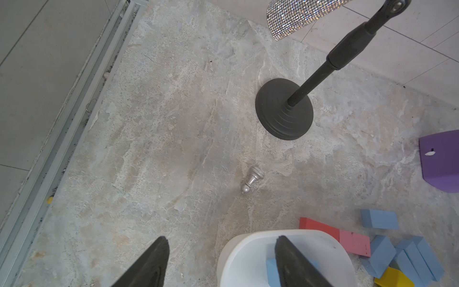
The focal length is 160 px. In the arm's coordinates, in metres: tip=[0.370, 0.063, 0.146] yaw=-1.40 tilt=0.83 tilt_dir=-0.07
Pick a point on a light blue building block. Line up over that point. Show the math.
Light blue building block: pixel (400, 263)
Where the gripper would land: (198, 223)
Offset right in the picture ~ 0.322 m
Offset up in the picture ~ -0.063 m
Picture right, in the arm's axes = (cos(yaw), sin(yaw)) = (cos(-1.40), sin(-1.40)) = (0.170, -0.985)
Picture up, in the arm's axes = (-sin(yaw), cos(yaw)) = (0.985, 0.170)
Move = offset right * picture right + offset up * picture up = 0.322 * (0.170, -0.985) + (-0.063) * (0.985, 0.170) = (-0.007, -0.328) m
New position = tip + move = (0.370, 0.063) + (-0.007, -0.328) = (0.363, -0.265) m
Length of the move = sqrt((-0.007)**2 + (-0.328)**2) = 0.328 m
Lined up before the move (within 0.02 m)? 0.328 >= 0.02, so no
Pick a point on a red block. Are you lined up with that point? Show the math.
Red block: pixel (354, 242)
Where the gripper would land: (198, 223)
Offset right in the picture ~ 0.237 m
Offset up in the picture ~ -0.031 m
Picture right, in the arm's axes = (cos(yaw), sin(yaw)) = (cos(-1.40), sin(-1.40)) = (0.170, -0.985)
Picture up, in the arm's axes = (-sin(yaw), cos(yaw)) = (0.985, 0.170)
Move = offset right * picture right + offset up * picture up = 0.237 * (0.170, -0.985) + (-0.031) * (0.985, 0.170) = (0.010, -0.239) m
New position = tip + move = (0.370, 0.063) + (0.010, -0.239) = (0.380, -0.176) m
Length of the move = sqrt(0.010**2 + (-0.239)**2) = 0.239 m
Lined up (within 0.02 m)? 0.239 >= 0.02, so no
